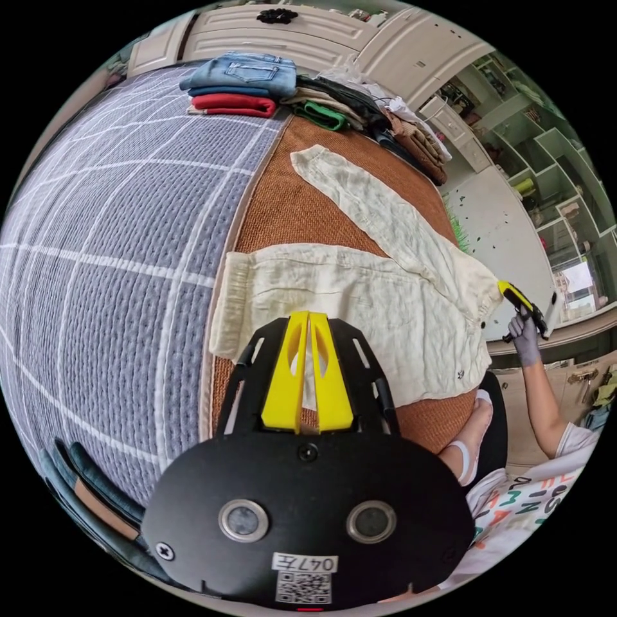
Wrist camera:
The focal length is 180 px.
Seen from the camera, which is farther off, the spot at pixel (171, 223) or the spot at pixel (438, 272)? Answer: The spot at pixel (438, 272).
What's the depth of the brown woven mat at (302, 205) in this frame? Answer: 33.2 cm.
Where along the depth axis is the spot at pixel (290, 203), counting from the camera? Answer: 32.3 cm.
